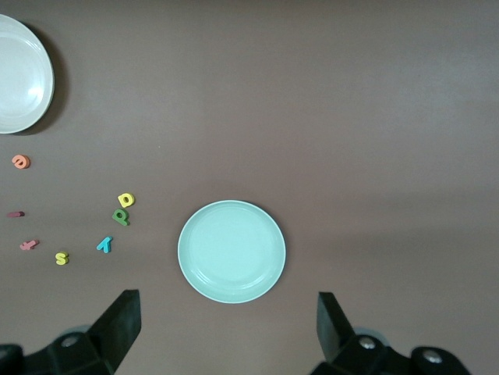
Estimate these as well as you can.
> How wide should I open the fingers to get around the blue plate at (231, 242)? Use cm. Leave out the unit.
19.8
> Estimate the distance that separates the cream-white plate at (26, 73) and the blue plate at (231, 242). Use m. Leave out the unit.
0.479
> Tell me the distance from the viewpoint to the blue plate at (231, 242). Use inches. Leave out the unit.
22.4
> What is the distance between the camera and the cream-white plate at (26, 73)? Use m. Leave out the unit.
0.537
